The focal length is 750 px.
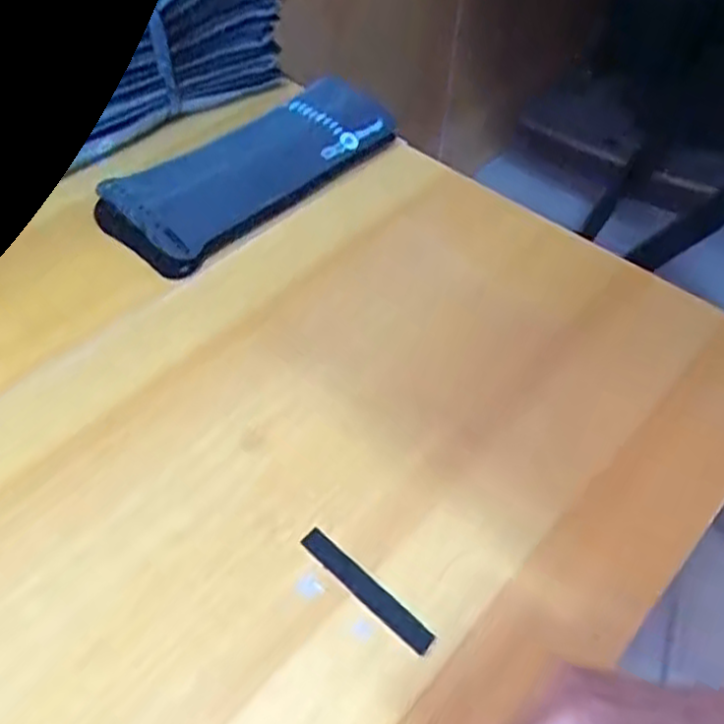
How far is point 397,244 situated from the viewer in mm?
474

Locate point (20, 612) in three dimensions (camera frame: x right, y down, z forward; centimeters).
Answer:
(-14.4, 10.5, 31.4)

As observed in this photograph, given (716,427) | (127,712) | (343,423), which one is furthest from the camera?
(716,427)

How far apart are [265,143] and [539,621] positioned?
352 mm

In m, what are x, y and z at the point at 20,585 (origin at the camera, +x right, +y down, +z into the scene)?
(-0.147, 0.096, 0.321)

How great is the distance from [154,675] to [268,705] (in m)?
0.048

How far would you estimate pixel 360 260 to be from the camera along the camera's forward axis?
0.464 m

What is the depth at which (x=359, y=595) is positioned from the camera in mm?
321

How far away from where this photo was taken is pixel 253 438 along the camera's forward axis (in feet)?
1.205

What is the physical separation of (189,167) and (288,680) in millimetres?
325

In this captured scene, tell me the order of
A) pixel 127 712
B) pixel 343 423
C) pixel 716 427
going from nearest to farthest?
1. pixel 127 712
2. pixel 343 423
3. pixel 716 427

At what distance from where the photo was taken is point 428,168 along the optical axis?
0.506 metres

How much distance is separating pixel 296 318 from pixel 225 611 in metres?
0.166

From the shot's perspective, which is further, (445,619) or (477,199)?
(477,199)

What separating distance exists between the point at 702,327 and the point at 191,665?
34.4 cm

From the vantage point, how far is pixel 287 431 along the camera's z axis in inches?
14.57

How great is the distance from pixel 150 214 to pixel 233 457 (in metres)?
0.174

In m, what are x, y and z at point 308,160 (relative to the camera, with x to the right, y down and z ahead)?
(-0.036, -0.135, 0.501)

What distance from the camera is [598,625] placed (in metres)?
0.315

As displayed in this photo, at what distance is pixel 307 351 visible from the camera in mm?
401

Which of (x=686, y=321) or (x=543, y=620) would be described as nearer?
(x=543, y=620)

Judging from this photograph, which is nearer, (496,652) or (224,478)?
(496,652)

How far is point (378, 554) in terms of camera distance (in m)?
0.333
